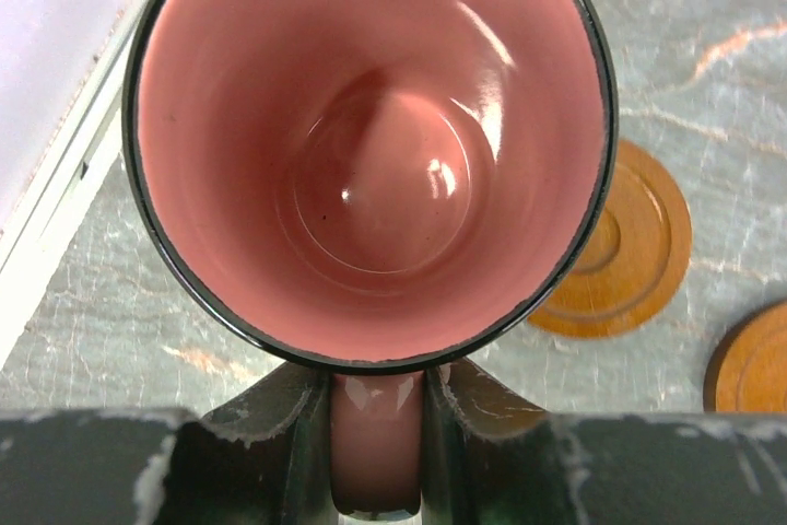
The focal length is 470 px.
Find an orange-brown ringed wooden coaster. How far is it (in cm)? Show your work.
Position in the image: (621, 283)
Edge pixels: (586, 337), (669, 175)
Size in pixels = sqrt((669 - 586)^2 + (337 - 175)^2) = 182 px
Real size: about 9.5 cm
Distance from the camera = focal length * real size / size in pixels = 470 * 9.5 / 182 = 24.5 cm
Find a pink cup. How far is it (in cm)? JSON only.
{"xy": [369, 141], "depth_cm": 12.7}
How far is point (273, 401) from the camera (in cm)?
8.0
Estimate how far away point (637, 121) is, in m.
0.259
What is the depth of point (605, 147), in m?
0.081
